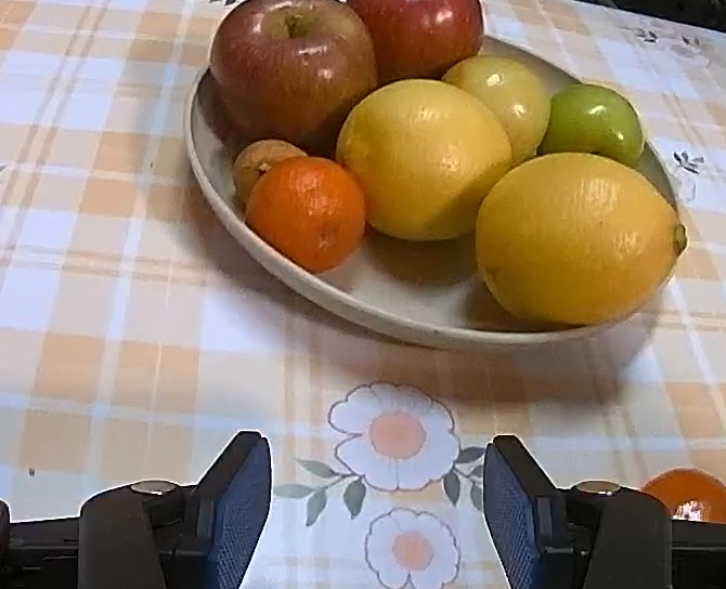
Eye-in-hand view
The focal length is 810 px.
**farther from camera: the point at (506, 131) or the point at (684, 18)? Use a full sentence.**
Comparing the point at (506, 131) with the point at (684, 18), the object at greater depth is the point at (684, 18).

**Please tell me the depth of the point at (662, 427) as seen from the camera. Use a full sentence.**
In this image, the depth of the point at (662, 427) is roughly 264 millimetres.

**What depth does the camera see the point at (509, 141) at? Tell me briefly.**
The point at (509, 141) is at a depth of 278 millimetres.

**Quick one: depth of the point at (335, 460)? Use a full sentence.**
Along the camera's viewing axis, the point at (335, 460) is 232 millimetres out.

**I'd like the distance from the camera to the point at (567, 260). Use a full sentence.**
From the lens, the point at (567, 260) is about 233 millimetres away.

**Estimate the distance between the camera and the point at (184, 571). Use a full sentence.**
The point at (184, 571) appears at a camera distance of 99 millimetres.

